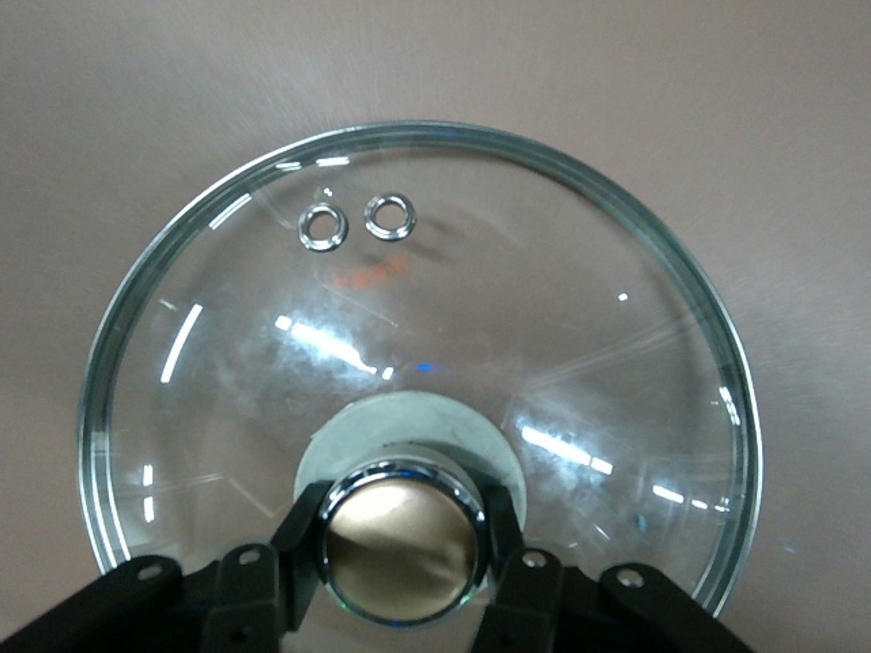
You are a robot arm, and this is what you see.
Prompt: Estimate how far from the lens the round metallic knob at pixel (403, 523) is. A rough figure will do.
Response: 12 cm

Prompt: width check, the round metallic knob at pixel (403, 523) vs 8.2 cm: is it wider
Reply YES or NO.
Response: NO

